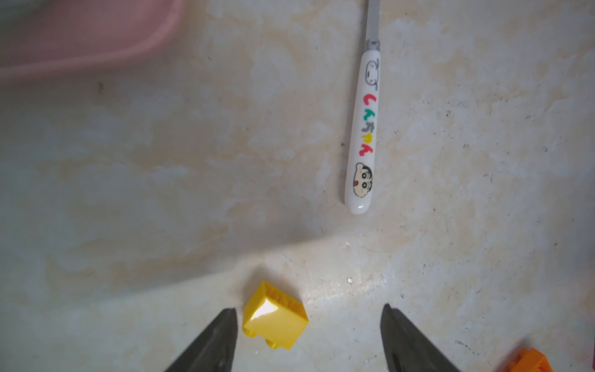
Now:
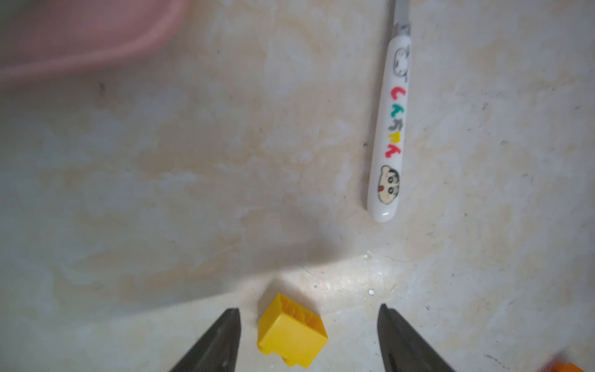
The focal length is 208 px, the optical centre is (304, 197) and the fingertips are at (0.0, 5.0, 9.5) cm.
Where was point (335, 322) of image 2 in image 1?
[316, 309]
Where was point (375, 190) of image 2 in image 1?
[351, 185]
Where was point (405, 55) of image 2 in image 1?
[375, 67]
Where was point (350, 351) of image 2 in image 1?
[331, 337]
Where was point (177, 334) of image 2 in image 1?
[165, 320]
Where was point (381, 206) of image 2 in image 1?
[356, 199]
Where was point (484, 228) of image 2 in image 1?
[451, 222]
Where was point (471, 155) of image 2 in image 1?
[437, 156]
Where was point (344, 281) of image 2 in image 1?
[325, 269]
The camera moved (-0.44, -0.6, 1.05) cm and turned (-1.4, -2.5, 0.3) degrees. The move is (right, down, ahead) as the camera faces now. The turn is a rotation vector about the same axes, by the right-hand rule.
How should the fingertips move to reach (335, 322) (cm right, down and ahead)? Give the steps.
Same point in image 1: (316, 309)
Lens distortion: small
With the camera's turn undone = (316, 309) rotated by (1.4, 2.5, -0.3) degrees = (325, 303)
Shift in y = 303 - 322 = -19 px
Pixels from centre = 303 - 197 = 106 px
Depth = (focal length * move down - pixels from centre * move ahead) / shift = (208 * (-0.6) - 106 * 1.05) / (-19) = (-124.8 - 111.3) / (-19) = -236.1 / (-19) = 12.4 cm
Right of the camera ≈ 1.8 cm
Down from the camera ≈ 6.9 cm
Offset = (right, down, depth) - fingertips = (1.8, 6.9, 12.4) - (0.0, 5.0, 9.5) = (1.8, 1.9, 2.9) cm
Between the fingers? no
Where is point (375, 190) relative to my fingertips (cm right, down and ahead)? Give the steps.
Same point in image 1: (351, 185)
Lens distortion: small
With the camera's turn undone = (351, 185) rotated by (1.4, 2.5, -0.3) degrees = (361, 179)
Shift in x = 361 - 375 = -14 px
Pixels from centre = 361 - 304 = 57 px
Depth = (focal length * move right - pixels from centre * move ahead) / shift = (208 * (-0.44) - 57 * 1.05) / (-14) = (-91.52 - 59.85) / (-14) = -151.37 / (-14) = 10.8 cm
Right of the camera = (x - centre x) * depth / focal length = (375 - 304) * 10.8 / 208 = 3.7 cm
Down from the camera = (y - centre y) * depth / focal length = (190 - 197) * 10.8 / 208 = -0.4 cm
Offset = (right, down, depth) - fingertips = (3.7, -0.4, 10.8) - (0.0, 5.0, 9.5) = (3.7, -5.4, 1.3) cm
Between the fingers? no
